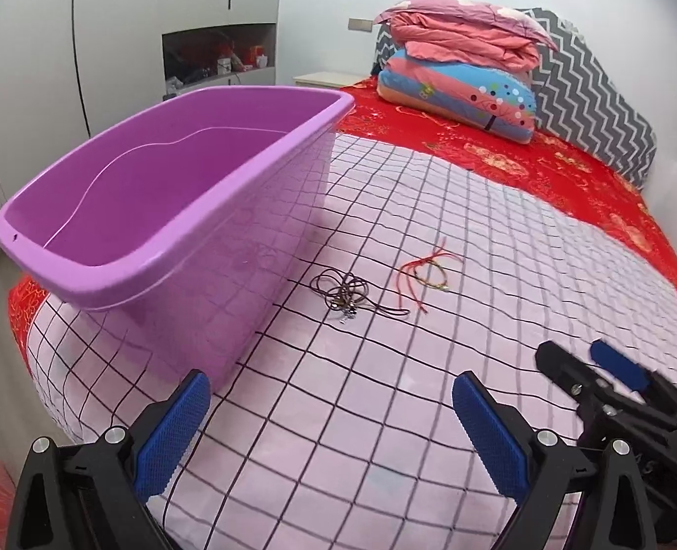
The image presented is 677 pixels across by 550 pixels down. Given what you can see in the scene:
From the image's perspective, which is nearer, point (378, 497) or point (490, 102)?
point (378, 497)

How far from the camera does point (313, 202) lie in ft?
1.135

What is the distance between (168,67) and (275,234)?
189.3cm

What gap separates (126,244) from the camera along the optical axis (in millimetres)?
317

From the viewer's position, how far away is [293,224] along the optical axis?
0.976ft

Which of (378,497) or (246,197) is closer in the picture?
(246,197)

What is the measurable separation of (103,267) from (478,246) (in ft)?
1.559

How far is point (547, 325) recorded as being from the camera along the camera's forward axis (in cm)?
34.7

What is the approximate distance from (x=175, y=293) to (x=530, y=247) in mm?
550

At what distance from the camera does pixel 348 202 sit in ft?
1.569

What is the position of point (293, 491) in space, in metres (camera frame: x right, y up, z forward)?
(-0.036, -0.174, 0.197)

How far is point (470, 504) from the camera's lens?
193 millimetres

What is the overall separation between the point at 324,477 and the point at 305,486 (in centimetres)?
1.7

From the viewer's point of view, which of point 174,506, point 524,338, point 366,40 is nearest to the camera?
point 174,506

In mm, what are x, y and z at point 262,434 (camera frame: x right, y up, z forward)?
(-65, -135, 227)

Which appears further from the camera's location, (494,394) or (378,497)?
(494,394)

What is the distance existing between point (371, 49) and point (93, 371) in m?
2.197

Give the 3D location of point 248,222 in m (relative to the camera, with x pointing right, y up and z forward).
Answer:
(-0.060, 0.036, 0.194)

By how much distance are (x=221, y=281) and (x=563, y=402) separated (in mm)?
385

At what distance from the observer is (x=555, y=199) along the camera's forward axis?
2.187ft

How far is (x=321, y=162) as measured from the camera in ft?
1.017

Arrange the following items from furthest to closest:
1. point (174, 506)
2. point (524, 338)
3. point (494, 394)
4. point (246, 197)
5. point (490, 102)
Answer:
1. point (490, 102)
2. point (524, 338)
3. point (494, 394)
4. point (174, 506)
5. point (246, 197)

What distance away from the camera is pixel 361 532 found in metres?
0.178
